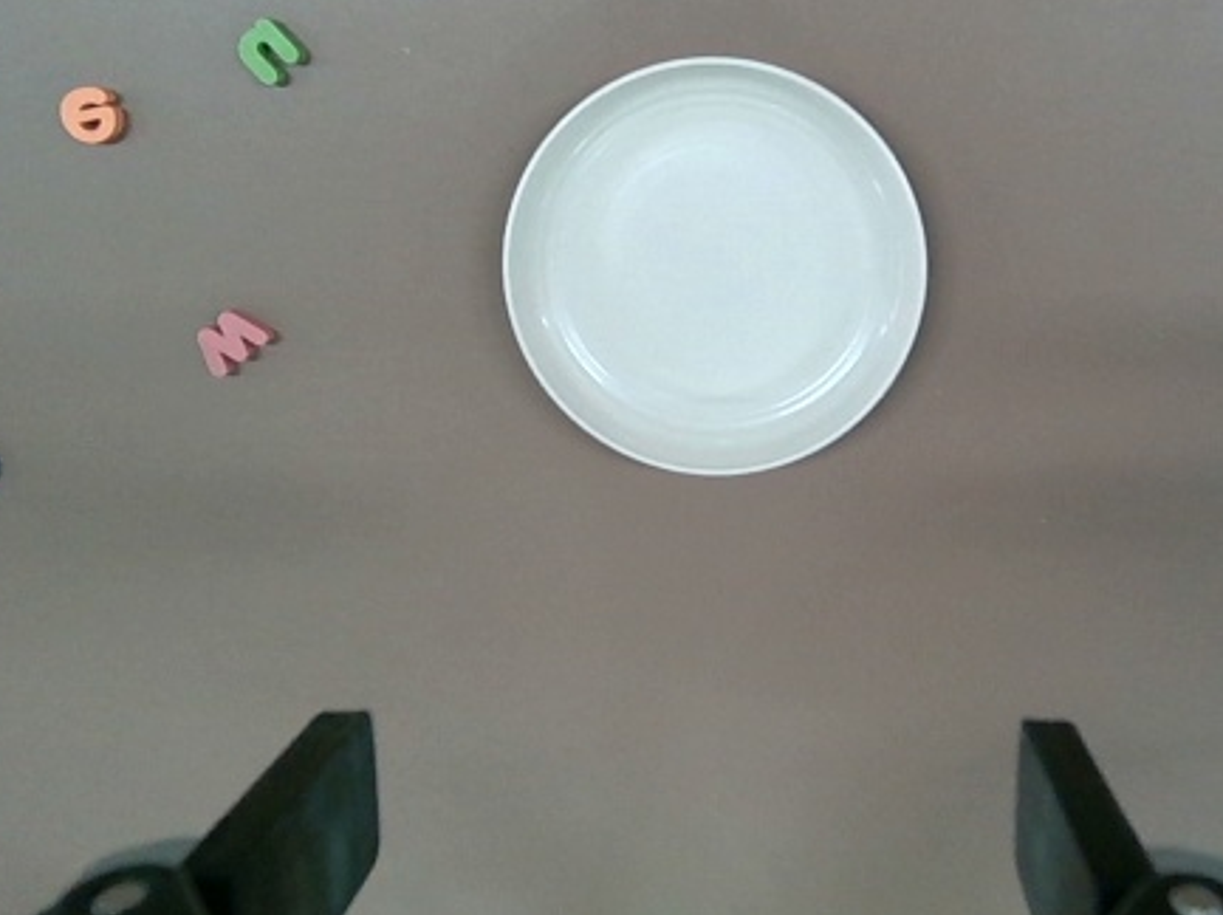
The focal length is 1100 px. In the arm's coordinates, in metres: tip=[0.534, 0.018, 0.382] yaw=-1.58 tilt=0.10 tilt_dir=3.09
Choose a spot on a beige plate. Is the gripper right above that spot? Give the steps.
Beige plate: pixel (718, 266)
Where the gripper would land: (750, 304)
Gap right in the picture ≈ -0.016 m
Gap up in the picture ≈ 0.018 m
Picture right, in the arm's axes = (cos(yaw), sin(yaw)) = (cos(-1.58), sin(-1.58)) = (-0.009, -1.000)
Picture up, in the arm's axes = (-sin(yaw), cos(yaw)) = (1.000, -0.009)
Move = gap right * picture right + gap up * picture up = -0.016 * (-0.009, -1.000) + 0.018 * (1.000, -0.009) = (0.018, 0.016) m
New position = tip + move = (0.534, 0.018) + (0.018, 0.016) = (0.552, 0.034) m
Length of the move = sqrt(0.018^2 + 0.016^2) = 0.024 m
Lined up (within 0.02 m)? 0.024 >= 0.02, so no
